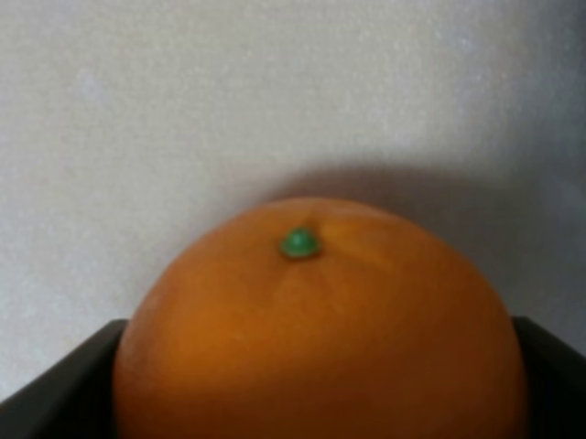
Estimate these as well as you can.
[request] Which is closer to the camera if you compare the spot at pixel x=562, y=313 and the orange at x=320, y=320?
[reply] The orange at x=320, y=320.
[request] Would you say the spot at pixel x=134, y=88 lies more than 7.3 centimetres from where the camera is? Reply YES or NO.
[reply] YES.
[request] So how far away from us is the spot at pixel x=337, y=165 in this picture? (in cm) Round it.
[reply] 13 centimetres.
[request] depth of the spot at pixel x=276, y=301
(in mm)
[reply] 83 millimetres.
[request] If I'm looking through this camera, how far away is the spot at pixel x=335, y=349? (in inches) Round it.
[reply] 3 inches.
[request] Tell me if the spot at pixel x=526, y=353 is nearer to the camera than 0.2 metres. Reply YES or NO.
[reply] YES.
